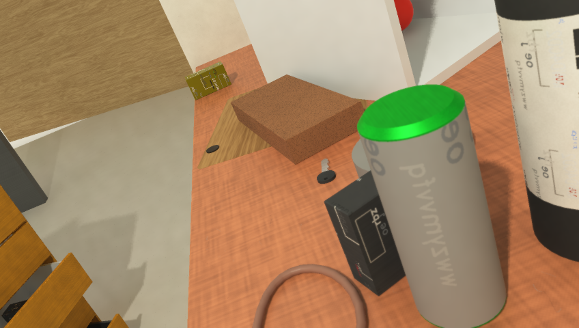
Question: Need to know the nearer one: the can at (x=435, y=203) or the box at (x=298, y=116).
Answer: The can.

Question: Looking at this photo, what's the depth of the spot at (x=382, y=207)?
Answer: 30.1 cm.

Question: Which has the larger depth value, the key at (x=326, y=173) or the spot at (x=220, y=161)?
Answer: The spot at (x=220, y=161).

Question: Which one is closer up, the spot at (x=547, y=182) or the spot at (x=382, y=22)?
Answer: The spot at (x=547, y=182).

Question: How far does the camera sit from the spot at (x=409, y=80)?
Answer: 54.7 cm.

Question: Range to the spot at (x=326, y=217)?
Answer: 42.2 cm.

Question: Give me the depth of the spot at (x=391, y=173).
Answer: 23.1 cm.

